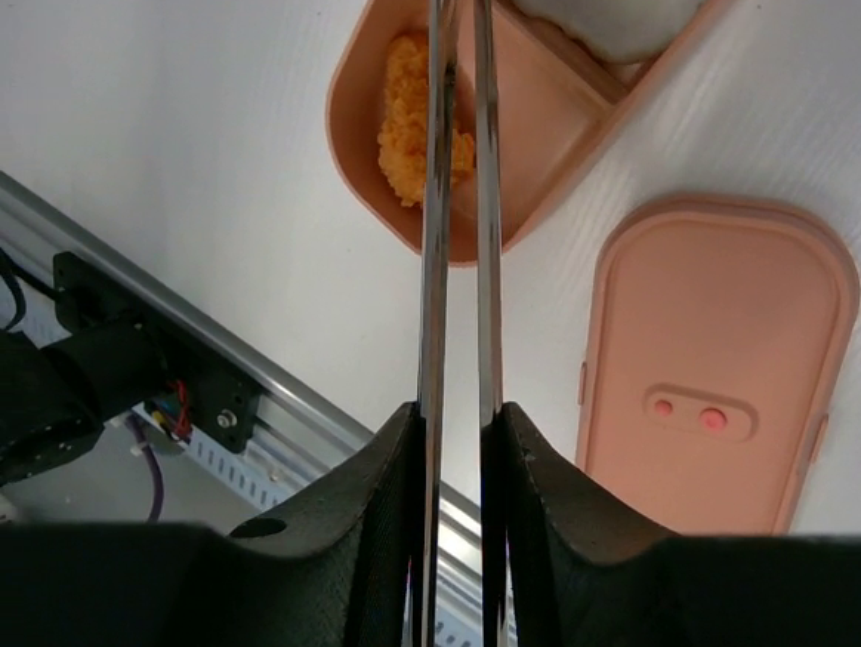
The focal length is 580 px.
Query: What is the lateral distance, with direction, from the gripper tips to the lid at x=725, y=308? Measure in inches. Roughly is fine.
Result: Right 4 inches
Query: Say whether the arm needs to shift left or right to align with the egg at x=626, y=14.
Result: Right
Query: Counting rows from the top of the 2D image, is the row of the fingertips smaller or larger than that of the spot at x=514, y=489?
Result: Smaller
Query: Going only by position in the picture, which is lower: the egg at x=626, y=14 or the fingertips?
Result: The fingertips
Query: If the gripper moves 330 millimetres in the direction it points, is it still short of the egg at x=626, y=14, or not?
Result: No
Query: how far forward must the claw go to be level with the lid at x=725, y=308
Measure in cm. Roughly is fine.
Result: Around 8 centimetres
